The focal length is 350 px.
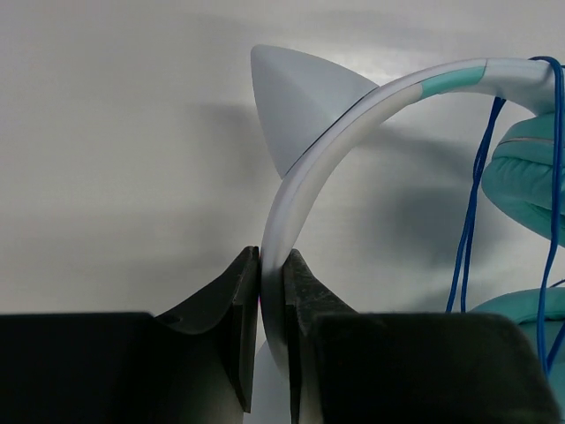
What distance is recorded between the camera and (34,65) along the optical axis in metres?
0.171

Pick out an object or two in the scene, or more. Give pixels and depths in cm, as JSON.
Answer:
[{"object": "white tabletop", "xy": [105, 132], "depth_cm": 18.0}, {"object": "white pointed ear-shaped fin", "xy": [297, 97], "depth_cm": 12.0}, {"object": "teal over-ear headphones", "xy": [459, 80], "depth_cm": 11.5}]

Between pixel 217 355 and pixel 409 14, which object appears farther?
pixel 409 14

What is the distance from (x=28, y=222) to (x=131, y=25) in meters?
0.117

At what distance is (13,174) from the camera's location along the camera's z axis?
177 mm

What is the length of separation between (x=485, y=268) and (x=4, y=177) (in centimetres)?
28.6

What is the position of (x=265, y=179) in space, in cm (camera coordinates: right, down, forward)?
(-1.1, -2.1, 19.5)

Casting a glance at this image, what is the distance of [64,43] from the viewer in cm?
17.1

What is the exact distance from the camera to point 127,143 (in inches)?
7.19

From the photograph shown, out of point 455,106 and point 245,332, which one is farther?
point 455,106

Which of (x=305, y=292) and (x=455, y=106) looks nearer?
(x=305, y=292)

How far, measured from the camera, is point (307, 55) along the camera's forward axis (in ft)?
0.420

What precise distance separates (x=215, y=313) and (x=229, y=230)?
120 millimetres

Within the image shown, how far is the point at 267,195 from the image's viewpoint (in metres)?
0.197

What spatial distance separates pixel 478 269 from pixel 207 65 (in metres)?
0.207

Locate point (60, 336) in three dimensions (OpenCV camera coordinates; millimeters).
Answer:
(-21, 11, 33)

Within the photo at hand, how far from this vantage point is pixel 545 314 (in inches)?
6.29

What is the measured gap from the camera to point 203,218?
0.638 ft
